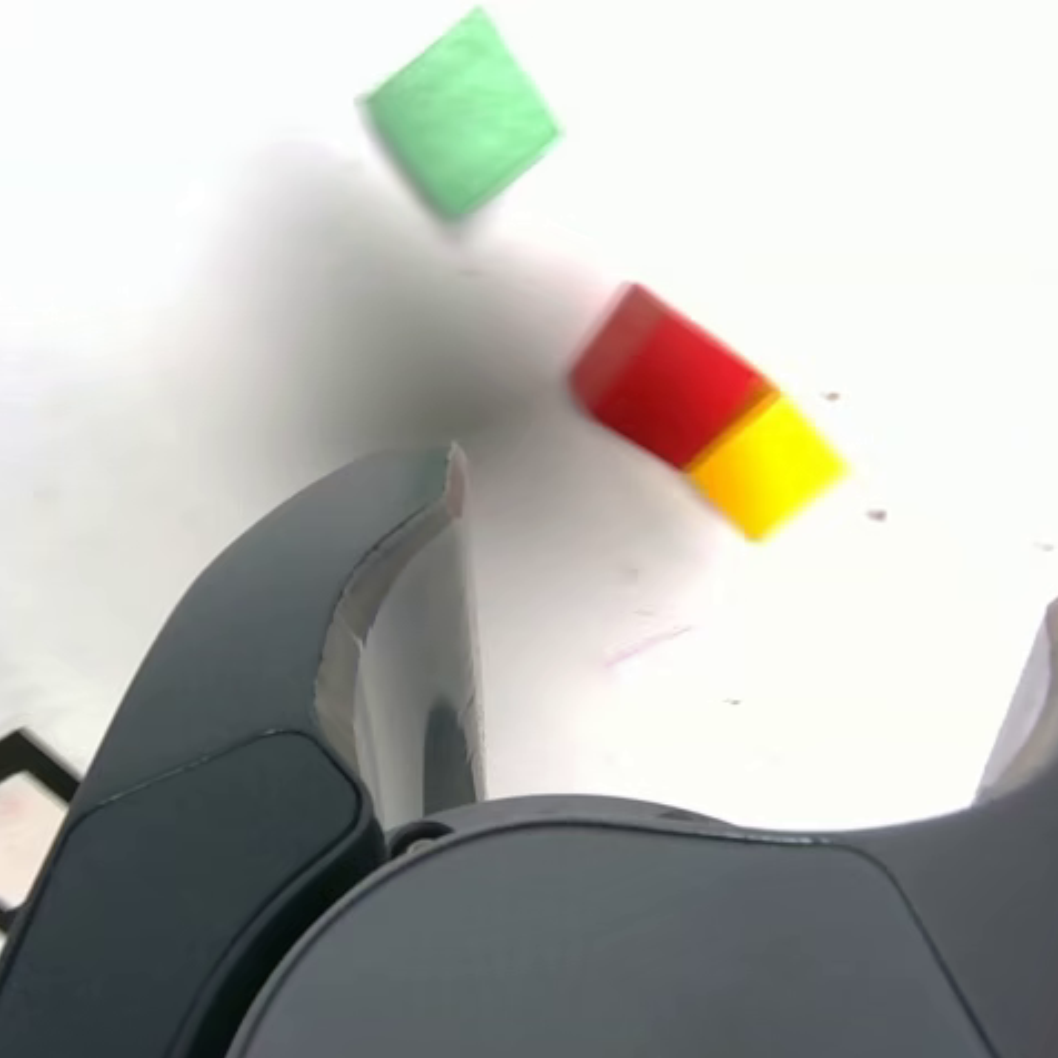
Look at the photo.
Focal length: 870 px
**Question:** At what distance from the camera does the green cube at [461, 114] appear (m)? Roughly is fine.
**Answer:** 0.23 metres.

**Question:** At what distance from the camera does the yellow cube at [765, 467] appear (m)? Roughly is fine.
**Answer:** 0.28 metres.

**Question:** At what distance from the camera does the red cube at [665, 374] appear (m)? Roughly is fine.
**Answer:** 0.26 metres.

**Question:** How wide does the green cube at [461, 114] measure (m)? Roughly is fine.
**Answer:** 0.04 metres.

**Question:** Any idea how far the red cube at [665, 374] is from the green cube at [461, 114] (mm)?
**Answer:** 95 millimetres.

